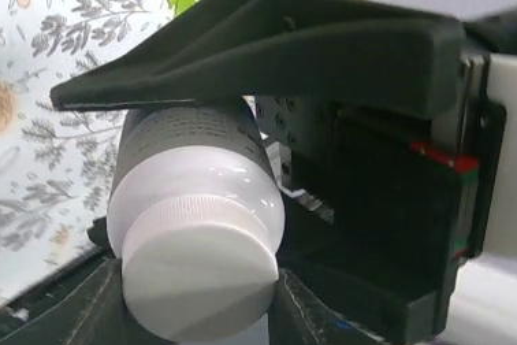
1. the white cap at pixel (201, 269) broader than 60 millimetres
nope
2. How far does the small white-capped bottle at pixel (194, 221) extend at its longest? Give it in millimetres. Reply in plain English.
Maybe 68 millimetres.
3. Looking at the small white-capped bottle at pixel (194, 221), how wide is it? Give it in millimetres. Reply in plain English.
Roughly 48 millimetres.
4. How far apart, point to point, are the white cap at pixel (201, 269) and the small white-capped bottle at pixel (194, 221)? Give it in millimetres. Reply in plain English.
approx 13 millimetres
